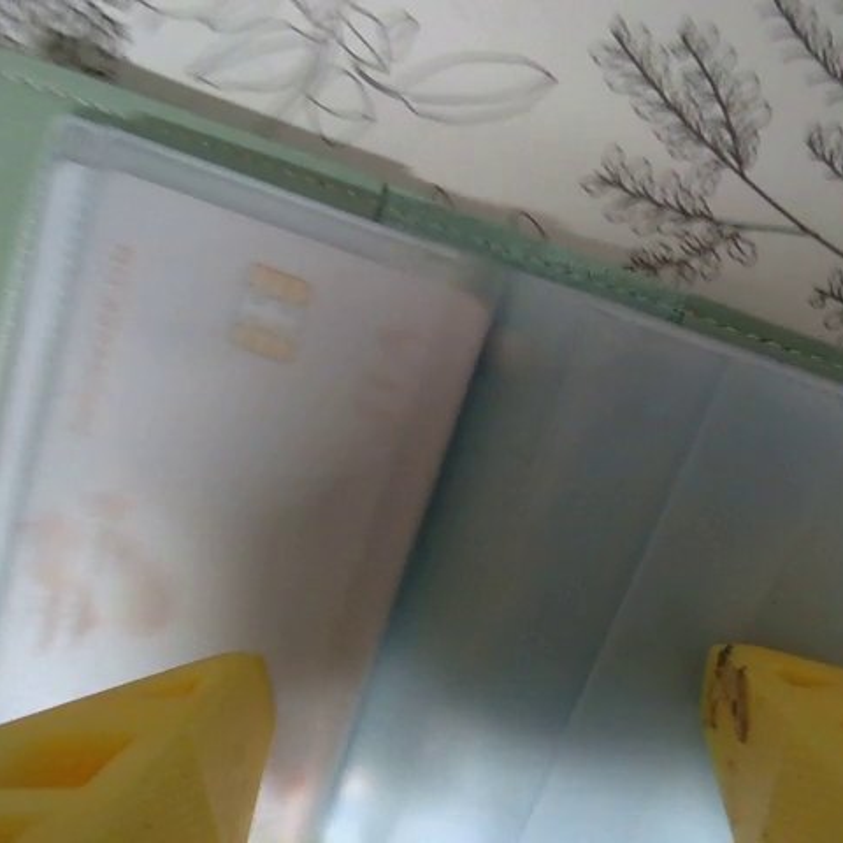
Tell me the sideways offset of the whitish credit card near [244, 455] relative to the end effector. (in m) Digits only. Positive means left.
=> +0.034
My fingers need to get to the card holder near [703, 527]. Left or right, up or down, forward or back, by how much each? (in m) Digits only. Count left and up and forward as positive.
=> -0.030, +0.019, +0.009
If the hand keeps moving straight where it points, how far until the fingertips are level with the whitish credit card near [244, 455]? (in m) Digits only.
=> 0.015
vertical distance from gripper axis to the whitish credit card near [244, 455] (tool frame)? (in m) Digits only. Use signs: + is up.
=> +0.027
